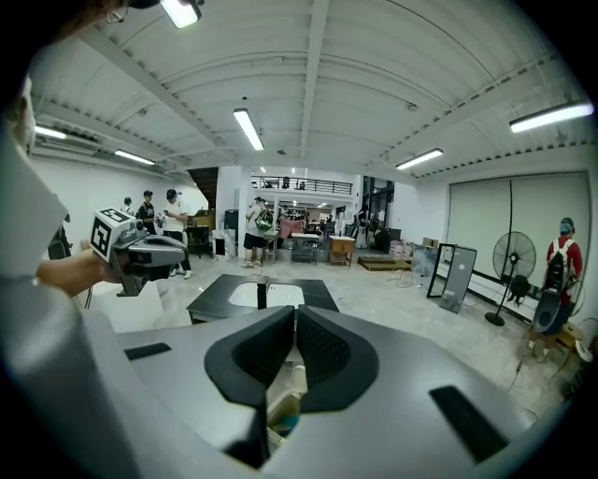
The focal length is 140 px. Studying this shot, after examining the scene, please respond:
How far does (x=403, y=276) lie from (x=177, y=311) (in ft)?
15.093

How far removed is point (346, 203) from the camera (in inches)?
197.16

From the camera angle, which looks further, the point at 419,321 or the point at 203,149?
the point at 203,149

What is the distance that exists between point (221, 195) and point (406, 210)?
20.524 ft

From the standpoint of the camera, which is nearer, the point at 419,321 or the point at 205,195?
the point at 419,321

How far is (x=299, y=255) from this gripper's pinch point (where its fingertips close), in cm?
391.6

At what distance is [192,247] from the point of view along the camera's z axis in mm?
3769

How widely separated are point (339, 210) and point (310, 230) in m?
1.395

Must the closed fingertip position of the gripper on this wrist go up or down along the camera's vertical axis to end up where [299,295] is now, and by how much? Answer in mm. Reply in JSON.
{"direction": "down", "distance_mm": 320}

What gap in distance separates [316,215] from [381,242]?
2593mm

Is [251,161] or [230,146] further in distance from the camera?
[251,161]

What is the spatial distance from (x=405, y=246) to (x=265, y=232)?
13.895 ft

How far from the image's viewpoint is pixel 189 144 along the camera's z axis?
2541 millimetres

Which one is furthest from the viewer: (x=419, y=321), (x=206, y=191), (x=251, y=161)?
(x=206, y=191)

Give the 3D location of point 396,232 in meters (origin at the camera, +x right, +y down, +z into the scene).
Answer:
(3.303, -0.202, 4.325)

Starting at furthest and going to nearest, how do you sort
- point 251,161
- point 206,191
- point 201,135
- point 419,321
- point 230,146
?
point 206,191
point 251,161
point 230,146
point 201,135
point 419,321

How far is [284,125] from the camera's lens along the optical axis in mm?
2195

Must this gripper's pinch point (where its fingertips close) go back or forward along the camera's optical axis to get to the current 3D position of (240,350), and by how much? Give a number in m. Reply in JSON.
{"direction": "back", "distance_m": 0.060}

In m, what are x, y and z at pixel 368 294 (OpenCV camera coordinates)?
(1.236, 1.012, 2.330)

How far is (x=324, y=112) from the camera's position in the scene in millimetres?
1749

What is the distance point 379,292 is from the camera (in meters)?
2.374

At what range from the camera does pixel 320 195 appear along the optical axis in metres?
4.841

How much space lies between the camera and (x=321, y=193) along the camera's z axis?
483.0cm

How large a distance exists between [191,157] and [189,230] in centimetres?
224.9

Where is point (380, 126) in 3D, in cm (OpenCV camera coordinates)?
(135.9, -188.6, 183.9)

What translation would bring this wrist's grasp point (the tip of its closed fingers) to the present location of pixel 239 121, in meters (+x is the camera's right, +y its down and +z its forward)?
(-0.865, -1.740, 1.500)

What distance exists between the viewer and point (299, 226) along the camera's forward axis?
4193 millimetres
